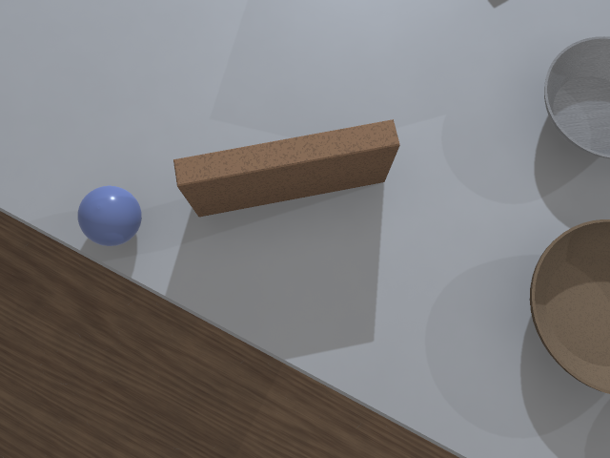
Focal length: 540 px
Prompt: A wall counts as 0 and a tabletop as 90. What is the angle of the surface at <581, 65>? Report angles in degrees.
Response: 36°

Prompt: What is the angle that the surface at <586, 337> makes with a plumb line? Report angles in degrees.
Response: 90°

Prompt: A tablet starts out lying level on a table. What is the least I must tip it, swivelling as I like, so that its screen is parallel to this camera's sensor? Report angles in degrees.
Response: 15°

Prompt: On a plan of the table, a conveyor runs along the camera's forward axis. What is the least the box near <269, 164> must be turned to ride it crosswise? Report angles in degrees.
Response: 11°

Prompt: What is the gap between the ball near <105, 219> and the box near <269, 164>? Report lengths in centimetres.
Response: 3 centimeters

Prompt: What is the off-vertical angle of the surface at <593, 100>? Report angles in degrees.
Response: 90°

